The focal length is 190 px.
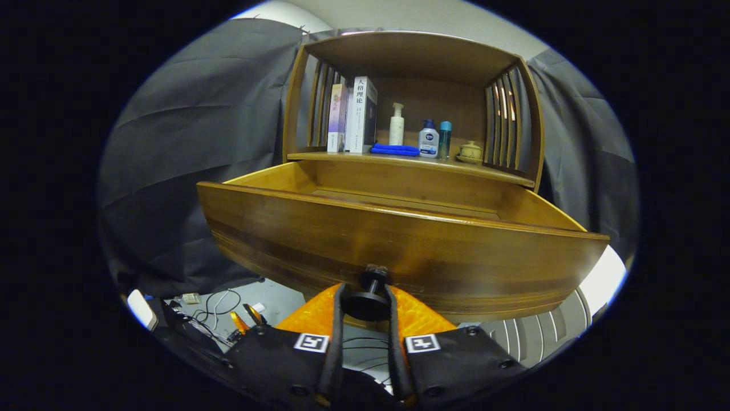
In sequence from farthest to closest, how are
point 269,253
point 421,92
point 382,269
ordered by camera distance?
point 421,92
point 269,253
point 382,269

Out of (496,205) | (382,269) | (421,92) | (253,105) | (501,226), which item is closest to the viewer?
(501,226)

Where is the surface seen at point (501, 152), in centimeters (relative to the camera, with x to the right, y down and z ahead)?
(38.1, -20.3, 41.7)

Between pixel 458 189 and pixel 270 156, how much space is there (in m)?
0.84

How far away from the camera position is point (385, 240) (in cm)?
13.9

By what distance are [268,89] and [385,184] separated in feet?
2.99

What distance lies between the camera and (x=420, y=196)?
0.44 meters

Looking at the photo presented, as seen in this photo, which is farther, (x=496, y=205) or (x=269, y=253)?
(x=496, y=205)

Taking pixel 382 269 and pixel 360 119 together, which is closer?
pixel 382 269

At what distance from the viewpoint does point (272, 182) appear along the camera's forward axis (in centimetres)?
32.7

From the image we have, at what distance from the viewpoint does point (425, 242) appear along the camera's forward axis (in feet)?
0.43

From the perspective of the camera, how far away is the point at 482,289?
13.8cm

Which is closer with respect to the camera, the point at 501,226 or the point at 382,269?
the point at 501,226

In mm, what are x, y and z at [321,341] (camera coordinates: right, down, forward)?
(-21, 66, 63)

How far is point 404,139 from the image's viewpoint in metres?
0.61

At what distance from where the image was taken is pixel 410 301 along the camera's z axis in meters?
0.11

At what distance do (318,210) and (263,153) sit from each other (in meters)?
0.85

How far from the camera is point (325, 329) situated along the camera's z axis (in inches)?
2.98

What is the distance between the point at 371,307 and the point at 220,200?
0.22 meters

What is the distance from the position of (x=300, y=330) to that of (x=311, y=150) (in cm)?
48.1

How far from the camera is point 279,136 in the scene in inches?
31.10

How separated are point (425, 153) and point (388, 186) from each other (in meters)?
0.19

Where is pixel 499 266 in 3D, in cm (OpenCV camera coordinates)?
(11.0, 5.2, 12.4)
